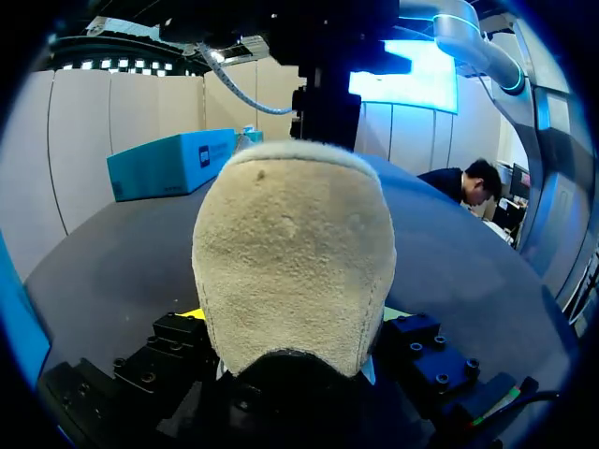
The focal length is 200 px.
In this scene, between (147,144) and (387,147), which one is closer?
(147,144)

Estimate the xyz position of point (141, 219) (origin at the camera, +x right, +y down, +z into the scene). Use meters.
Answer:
(-0.297, -0.019, 0.292)

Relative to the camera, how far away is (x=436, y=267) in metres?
0.18

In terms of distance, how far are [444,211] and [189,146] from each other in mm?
559

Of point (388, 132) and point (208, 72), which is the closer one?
point (388, 132)

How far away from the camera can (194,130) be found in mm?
2241

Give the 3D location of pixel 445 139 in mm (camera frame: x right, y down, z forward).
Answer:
(1680, -1013, 1602)

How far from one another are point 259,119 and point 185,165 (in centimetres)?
215.5

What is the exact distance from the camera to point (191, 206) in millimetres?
336

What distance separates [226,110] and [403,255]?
2.75m

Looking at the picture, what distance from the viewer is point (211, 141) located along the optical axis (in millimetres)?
480

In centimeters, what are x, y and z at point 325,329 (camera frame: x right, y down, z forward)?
(0.8, 2.9, 5.1)

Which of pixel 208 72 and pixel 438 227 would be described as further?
pixel 208 72

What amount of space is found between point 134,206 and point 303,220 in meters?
0.51

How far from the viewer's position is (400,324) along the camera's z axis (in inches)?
2.46

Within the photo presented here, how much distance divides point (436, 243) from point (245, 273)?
10.43 inches

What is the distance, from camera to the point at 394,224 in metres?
0.27

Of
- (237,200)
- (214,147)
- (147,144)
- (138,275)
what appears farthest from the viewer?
(214,147)

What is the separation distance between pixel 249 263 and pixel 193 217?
0.29 metres

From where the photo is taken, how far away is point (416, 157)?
1727 mm

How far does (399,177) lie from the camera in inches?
21.08

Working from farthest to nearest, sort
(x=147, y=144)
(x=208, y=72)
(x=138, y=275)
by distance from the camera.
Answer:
(x=208, y=72), (x=147, y=144), (x=138, y=275)

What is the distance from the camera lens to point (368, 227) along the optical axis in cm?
5.1
